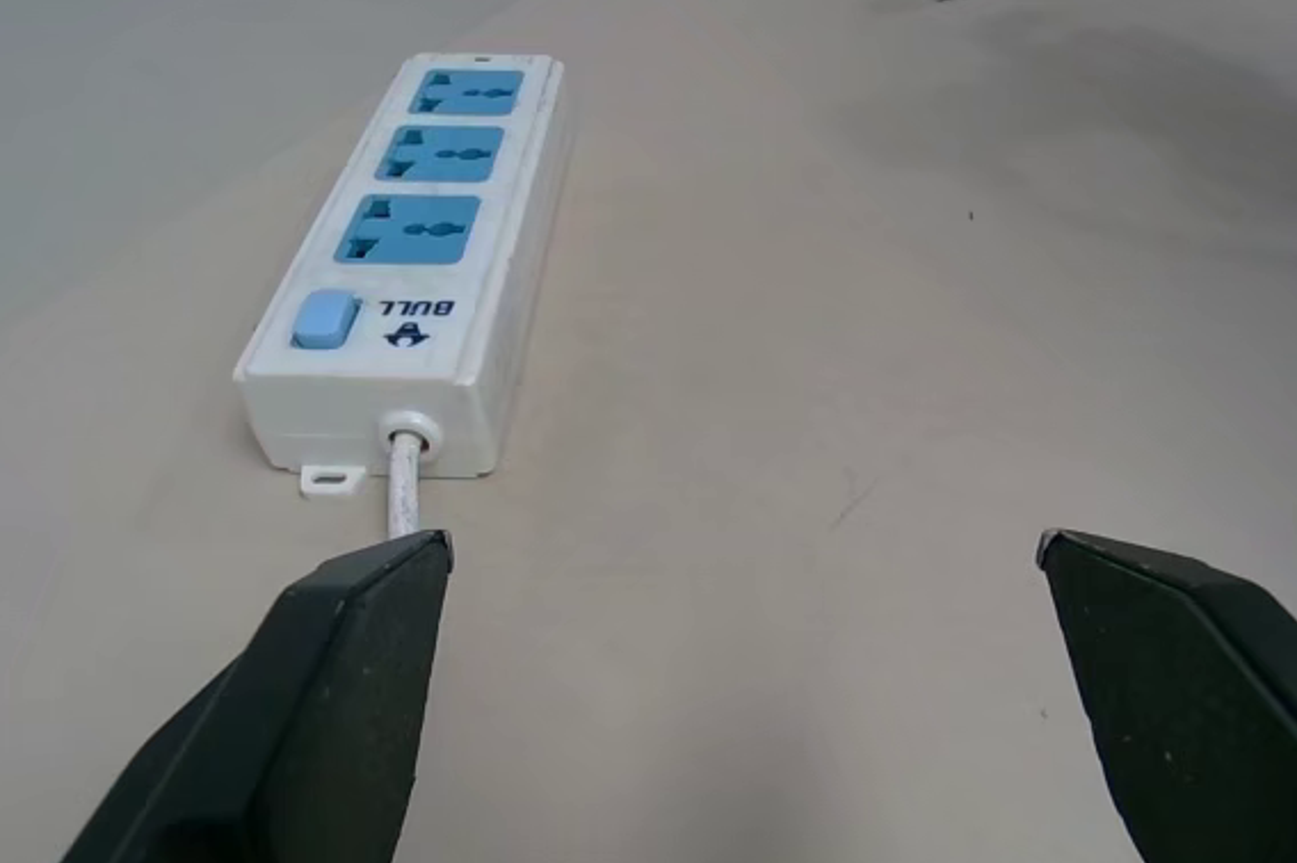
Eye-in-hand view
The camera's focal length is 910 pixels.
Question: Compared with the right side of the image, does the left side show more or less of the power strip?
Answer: more

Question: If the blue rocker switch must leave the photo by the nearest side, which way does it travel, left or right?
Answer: left

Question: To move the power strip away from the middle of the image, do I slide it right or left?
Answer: left

